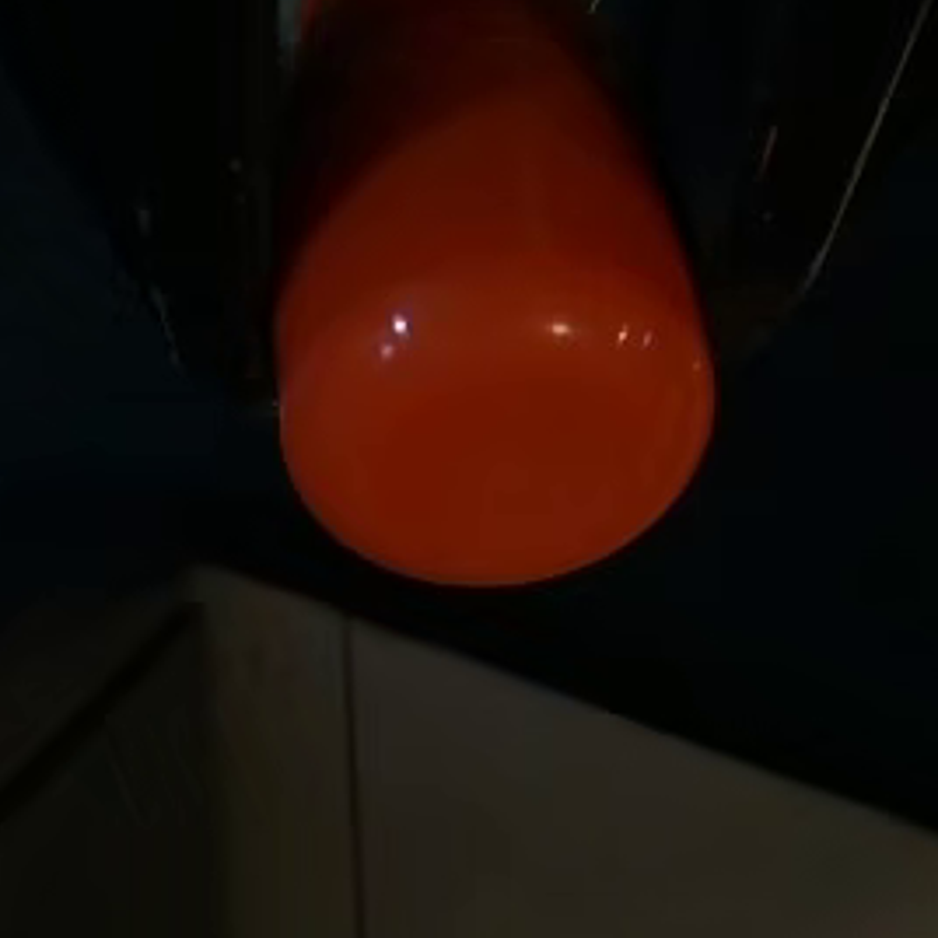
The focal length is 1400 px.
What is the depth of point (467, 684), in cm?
79.7
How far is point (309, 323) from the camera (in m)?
0.078
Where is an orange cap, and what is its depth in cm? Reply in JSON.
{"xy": [488, 327], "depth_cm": 7.2}
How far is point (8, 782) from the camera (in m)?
0.492
